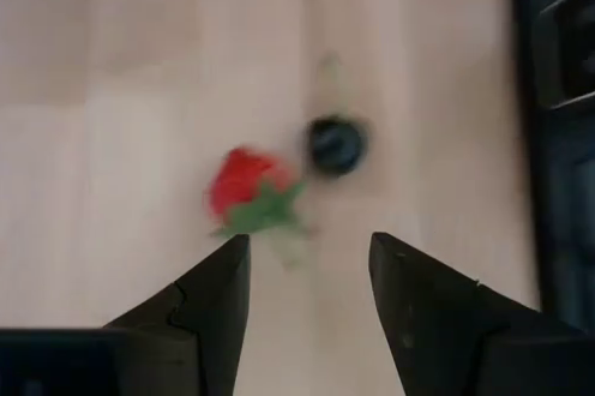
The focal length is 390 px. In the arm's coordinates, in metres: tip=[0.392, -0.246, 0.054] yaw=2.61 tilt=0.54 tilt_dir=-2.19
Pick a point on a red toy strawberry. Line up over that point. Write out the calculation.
Red toy strawberry: pixel (254, 191)
Spot straight below the gripper: (283, 253)
Gap right in the image ~ -0.013 m
Gap up in the image ~ 0.022 m
Image right, in the arm's axes = (cos(yaw), sin(yaw)) = (cos(2.61), sin(2.61)) = (-0.862, 0.507)
Image up, in the arm's axes = (-sin(yaw), cos(yaw)) = (-0.507, -0.862)
Move = gap right * image right + gap up * image up = -0.013 * (-0.862, 0.507) + 0.022 * (-0.507, -0.862) = (0.000, -0.026) m
New position = tip + move = (0.392, -0.246) + (0.000, -0.026) = (0.392, -0.272) m
Length of the move = sqrt(0.000**2 + (-0.026)**2) = 0.026 m
Lined up before moving (within 0.02 m)? 0.026 >= 0.02, so no
